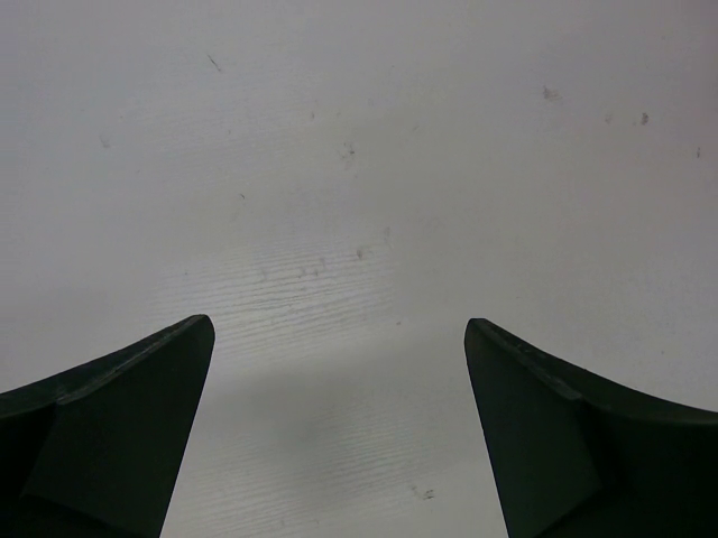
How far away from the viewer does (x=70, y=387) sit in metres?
0.086

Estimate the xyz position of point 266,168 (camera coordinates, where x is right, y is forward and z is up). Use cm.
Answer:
(-7.0, 34.8, 8.5)

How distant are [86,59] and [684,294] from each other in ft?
1.758

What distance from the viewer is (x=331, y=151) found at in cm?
35.7

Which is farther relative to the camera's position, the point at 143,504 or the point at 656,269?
the point at 656,269

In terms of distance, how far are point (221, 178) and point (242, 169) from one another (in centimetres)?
1.8

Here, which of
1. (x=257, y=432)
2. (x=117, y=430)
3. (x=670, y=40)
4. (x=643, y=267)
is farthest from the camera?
(x=670, y=40)

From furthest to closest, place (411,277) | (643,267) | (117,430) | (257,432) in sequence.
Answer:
(643,267)
(411,277)
(257,432)
(117,430)

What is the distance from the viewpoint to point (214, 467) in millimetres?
313

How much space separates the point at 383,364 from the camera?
33.8cm

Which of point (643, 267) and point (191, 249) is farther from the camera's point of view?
point (643, 267)

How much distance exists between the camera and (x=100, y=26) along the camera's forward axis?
349 millimetres

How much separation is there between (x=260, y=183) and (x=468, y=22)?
239mm

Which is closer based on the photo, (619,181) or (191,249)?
(191,249)

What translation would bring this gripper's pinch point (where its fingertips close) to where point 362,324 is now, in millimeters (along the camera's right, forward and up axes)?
(12, 191, -21)

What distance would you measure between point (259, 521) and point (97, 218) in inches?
9.99

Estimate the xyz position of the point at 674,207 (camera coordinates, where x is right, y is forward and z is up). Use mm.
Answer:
(288, 390, 61)

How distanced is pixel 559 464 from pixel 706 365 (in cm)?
39.2

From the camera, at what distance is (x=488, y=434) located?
126mm

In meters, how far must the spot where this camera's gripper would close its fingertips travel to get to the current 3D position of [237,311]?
0.199

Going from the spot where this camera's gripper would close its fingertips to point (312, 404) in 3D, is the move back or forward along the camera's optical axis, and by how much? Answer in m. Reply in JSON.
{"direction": "forward", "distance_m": 0.178}

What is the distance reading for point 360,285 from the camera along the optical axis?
34.4 centimetres

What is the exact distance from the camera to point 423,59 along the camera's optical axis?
1.245ft

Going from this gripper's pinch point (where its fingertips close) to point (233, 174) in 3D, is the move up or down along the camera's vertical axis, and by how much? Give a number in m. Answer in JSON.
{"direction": "up", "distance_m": 0.097}

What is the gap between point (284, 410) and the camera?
0.324 meters

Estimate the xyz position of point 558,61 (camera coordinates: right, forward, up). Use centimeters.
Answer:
(18.6, 39.7, 19.7)

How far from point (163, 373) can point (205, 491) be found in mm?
241
